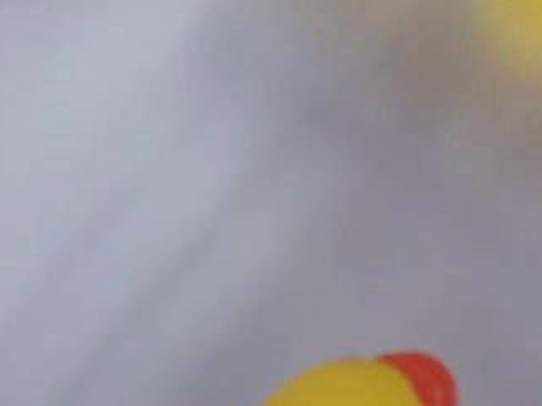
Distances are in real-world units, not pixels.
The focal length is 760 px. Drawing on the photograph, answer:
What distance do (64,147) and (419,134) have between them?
97 millimetres

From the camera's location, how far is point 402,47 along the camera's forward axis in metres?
0.211

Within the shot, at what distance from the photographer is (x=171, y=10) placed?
23.8 cm

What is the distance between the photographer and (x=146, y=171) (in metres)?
0.208

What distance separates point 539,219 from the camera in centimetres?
17.7

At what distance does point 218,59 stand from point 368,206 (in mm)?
68

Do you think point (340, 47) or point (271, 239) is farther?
point (340, 47)

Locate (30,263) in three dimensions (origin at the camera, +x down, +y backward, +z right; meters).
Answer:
(0.015, -0.200, -0.059)

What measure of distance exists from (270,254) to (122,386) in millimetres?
44

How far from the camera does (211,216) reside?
0.197 meters

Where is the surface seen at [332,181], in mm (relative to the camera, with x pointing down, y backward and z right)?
(-6, -194, 16)

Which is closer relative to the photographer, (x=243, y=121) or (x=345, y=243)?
(x=345, y=243)

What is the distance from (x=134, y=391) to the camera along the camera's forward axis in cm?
17.7

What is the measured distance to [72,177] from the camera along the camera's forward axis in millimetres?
212

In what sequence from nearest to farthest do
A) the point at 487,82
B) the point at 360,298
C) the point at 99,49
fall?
the point at 360,298 < the point at 487,82 < the point at 99,49

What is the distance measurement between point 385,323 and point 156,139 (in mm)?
83

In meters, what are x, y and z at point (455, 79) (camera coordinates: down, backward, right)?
(-0.034, -0.201, 0.050)

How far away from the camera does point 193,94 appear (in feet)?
0.718

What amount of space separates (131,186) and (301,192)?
46mm

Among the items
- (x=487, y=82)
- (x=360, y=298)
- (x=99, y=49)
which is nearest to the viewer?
(x=360, y=298)

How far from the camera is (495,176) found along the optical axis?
7.28 inches

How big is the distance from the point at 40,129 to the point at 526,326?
0.466 feet
